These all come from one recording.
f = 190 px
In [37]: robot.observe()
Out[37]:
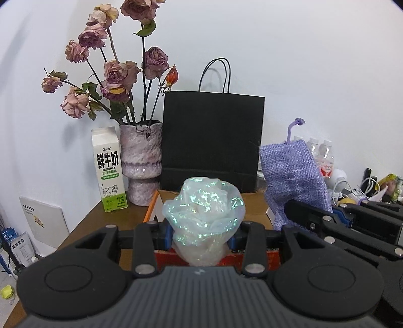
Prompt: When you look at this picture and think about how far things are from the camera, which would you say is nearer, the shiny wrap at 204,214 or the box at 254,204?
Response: the shiny wrap

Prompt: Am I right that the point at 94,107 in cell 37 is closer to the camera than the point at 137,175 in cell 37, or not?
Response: yep

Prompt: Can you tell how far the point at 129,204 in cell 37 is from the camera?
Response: Close to 21 in.

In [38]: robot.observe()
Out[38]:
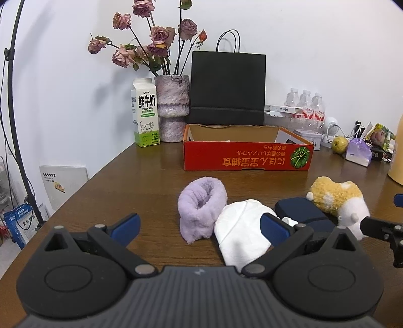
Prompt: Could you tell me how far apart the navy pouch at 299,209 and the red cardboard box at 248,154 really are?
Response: Close to 8 in.

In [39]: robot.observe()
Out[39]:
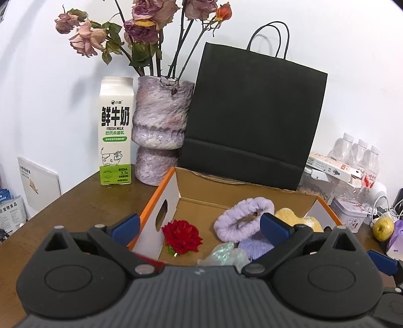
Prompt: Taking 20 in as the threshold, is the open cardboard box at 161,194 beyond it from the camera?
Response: nope

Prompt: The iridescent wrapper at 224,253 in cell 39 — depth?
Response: 8 in from the camera.

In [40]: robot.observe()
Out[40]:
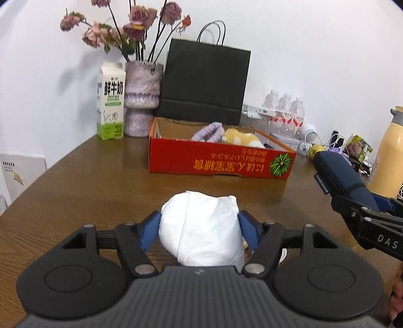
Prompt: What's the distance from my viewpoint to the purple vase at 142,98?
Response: Maybe 20 in.

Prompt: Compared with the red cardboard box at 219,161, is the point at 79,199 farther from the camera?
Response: nope

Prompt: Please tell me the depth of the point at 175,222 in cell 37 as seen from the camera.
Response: I'd say 4 in.

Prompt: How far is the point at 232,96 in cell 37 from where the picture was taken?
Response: That's 17 in.

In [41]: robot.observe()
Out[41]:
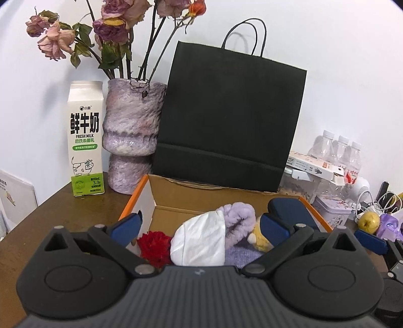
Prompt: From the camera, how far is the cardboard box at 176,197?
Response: That's 14 in.

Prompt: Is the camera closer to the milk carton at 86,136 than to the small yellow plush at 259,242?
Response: nope

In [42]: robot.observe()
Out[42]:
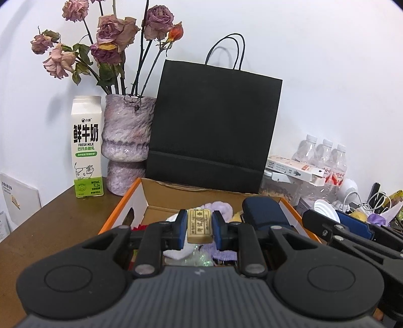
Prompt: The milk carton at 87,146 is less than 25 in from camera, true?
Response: yep

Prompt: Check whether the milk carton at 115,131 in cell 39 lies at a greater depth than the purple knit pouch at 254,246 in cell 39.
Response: yep

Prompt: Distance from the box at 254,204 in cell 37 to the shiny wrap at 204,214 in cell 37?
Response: ~17 in

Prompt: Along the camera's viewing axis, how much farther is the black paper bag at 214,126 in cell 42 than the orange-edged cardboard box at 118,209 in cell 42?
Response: 5 in more distance.

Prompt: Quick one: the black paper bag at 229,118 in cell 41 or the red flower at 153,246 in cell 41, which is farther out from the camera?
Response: The black paper bag, it's more distant.

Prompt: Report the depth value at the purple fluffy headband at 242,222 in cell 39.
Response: I'd say 11 in.

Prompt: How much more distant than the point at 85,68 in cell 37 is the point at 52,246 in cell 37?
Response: That's about 12 in.

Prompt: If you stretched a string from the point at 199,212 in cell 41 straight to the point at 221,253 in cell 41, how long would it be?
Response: About 7 in.

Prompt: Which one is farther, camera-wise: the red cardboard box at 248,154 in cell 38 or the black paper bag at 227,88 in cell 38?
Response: The black paper bag is more distant.

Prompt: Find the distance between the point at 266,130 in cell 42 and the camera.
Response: 14 in.

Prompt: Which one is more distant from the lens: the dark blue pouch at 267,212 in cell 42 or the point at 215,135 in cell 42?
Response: Looks like the point at 215,135 in cell 42.

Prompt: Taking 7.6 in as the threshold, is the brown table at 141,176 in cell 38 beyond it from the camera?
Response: yep

